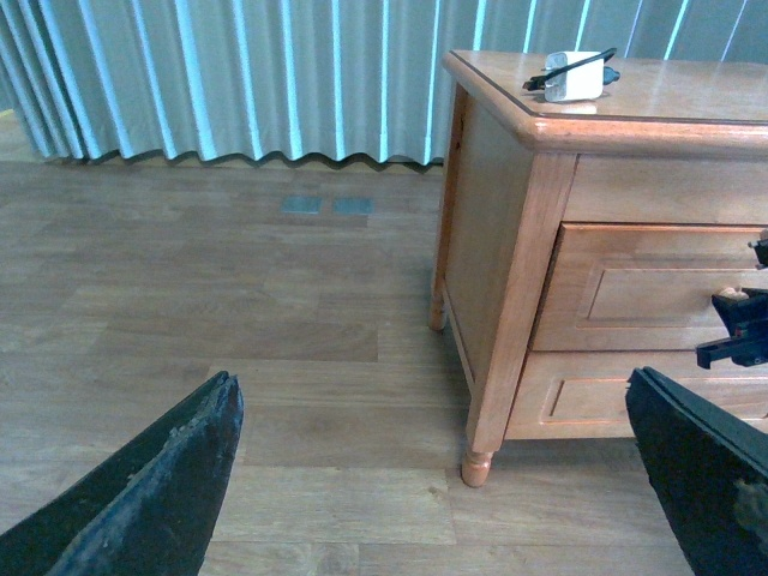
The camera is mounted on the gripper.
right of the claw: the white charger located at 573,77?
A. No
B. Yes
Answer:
B.
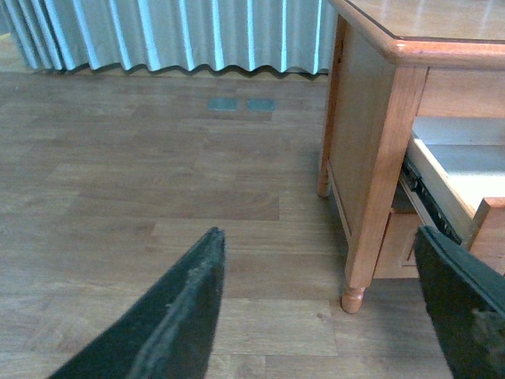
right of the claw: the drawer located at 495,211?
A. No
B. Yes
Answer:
B.
